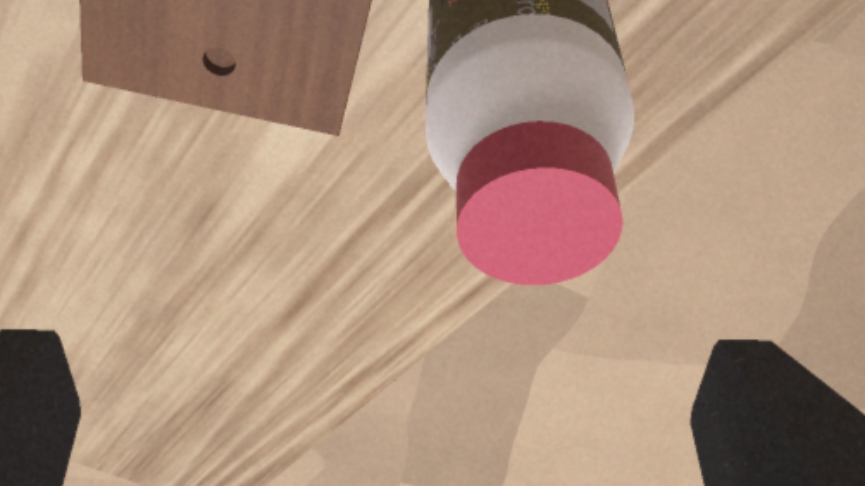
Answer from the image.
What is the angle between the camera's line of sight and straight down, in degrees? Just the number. 45
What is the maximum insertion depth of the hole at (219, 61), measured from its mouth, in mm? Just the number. 4
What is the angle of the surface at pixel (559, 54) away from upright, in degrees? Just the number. 24
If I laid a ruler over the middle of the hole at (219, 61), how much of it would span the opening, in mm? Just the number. 9
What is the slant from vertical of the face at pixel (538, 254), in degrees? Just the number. 90
